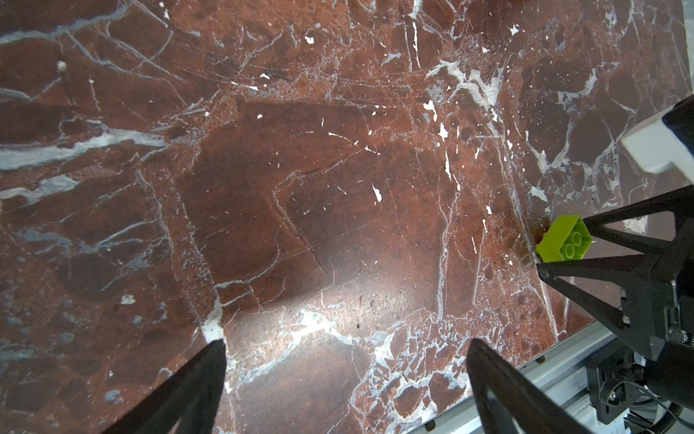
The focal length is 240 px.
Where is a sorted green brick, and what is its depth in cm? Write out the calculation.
Pixel: (567, 240)
Edge pixels: (542, 240), (589, 235)
Apparent size = sqrt((589 - 542)^2 + (240 - 235)^2) = 47 px
True size: about 5.0 cm
Distance = focal length * true size / apparent size = 240 * 5.0 / 47 = 25.5 cm
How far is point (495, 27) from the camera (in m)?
0.24
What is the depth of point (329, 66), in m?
0.18
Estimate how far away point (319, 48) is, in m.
0.18
